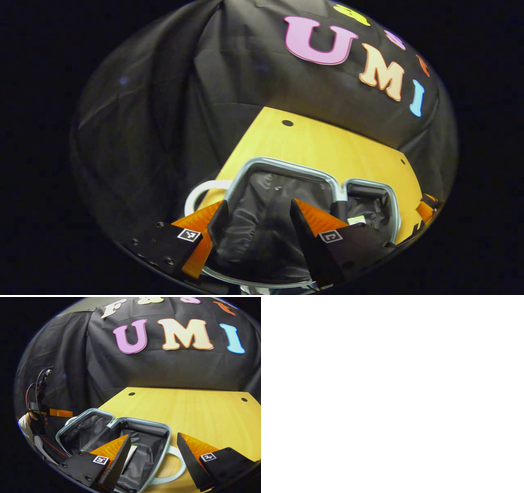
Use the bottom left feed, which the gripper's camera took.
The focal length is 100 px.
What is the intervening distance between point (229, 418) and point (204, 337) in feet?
1.951

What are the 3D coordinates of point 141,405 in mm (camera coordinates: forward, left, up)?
(565, -66, -71)

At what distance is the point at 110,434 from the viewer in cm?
33.5

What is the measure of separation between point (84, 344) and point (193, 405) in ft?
3.668

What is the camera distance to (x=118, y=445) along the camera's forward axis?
114mm

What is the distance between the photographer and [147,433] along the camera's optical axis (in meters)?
0.343

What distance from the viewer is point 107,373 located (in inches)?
33.18

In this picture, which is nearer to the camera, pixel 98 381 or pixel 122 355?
pixel 122 355

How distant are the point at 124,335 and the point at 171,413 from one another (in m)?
0.699

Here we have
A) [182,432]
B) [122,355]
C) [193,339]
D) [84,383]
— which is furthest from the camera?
[84,383]

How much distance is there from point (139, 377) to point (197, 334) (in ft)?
1.931

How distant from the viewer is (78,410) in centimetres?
81.4

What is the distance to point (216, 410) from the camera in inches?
12.56

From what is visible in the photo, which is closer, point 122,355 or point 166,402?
point 166,402

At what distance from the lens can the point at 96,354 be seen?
30.42 inches

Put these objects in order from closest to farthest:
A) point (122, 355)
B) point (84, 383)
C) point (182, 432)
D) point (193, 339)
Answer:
point (182, 432) → point (193, 339) → point (122, 355) → point (84, 383)

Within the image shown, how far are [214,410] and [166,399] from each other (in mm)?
315

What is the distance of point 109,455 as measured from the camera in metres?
0.086

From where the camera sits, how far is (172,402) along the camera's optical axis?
504 millimetres

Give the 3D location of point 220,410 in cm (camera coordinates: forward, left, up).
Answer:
(30.6, -46.8, -9.5)

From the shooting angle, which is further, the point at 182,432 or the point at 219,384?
the point at 219,384

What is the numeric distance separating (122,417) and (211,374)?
0.653m

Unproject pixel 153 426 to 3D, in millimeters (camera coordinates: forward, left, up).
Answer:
(317, -83, -136)
